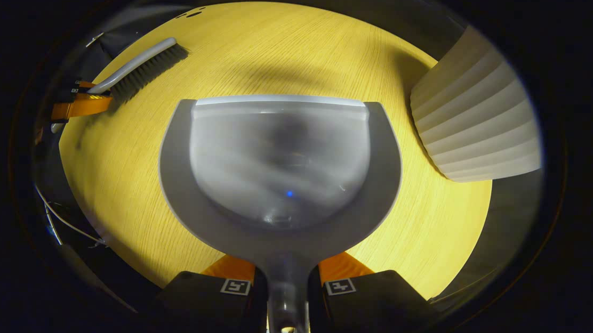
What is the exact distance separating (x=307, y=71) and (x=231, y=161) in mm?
163

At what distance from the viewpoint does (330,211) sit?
148 mm

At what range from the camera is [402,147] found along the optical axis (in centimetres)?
17.9

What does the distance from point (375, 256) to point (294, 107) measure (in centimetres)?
19.4

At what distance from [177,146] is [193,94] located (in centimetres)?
9.7

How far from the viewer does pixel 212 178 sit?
141 millimetres

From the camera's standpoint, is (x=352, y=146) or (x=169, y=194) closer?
(x=169, y=194)

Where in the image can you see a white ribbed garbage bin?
[475,122]

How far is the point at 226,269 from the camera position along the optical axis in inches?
3.09

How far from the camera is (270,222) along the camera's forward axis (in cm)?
14.0

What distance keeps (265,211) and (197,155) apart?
88mm

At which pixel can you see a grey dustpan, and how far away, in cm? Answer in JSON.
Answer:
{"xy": [281, 171], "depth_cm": 15.2}

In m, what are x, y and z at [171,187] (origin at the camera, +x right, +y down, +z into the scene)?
(-0.094, 0.019, 0.104)

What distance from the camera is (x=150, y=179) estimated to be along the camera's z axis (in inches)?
5.30

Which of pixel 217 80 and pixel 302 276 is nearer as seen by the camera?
pixel 302 276

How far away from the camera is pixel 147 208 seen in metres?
0.13

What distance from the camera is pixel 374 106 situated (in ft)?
0.52

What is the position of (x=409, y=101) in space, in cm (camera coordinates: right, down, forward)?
(17.8, -11.2, 20.3)
